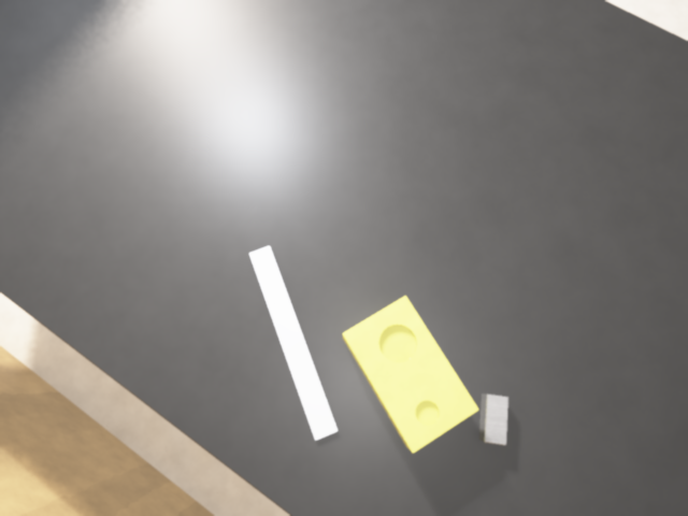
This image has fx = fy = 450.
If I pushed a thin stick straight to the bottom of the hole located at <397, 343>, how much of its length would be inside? 0.7 cm
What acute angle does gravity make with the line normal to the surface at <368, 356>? 0°
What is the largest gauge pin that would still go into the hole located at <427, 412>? 2.9 cm
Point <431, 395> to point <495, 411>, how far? 9.4 cm
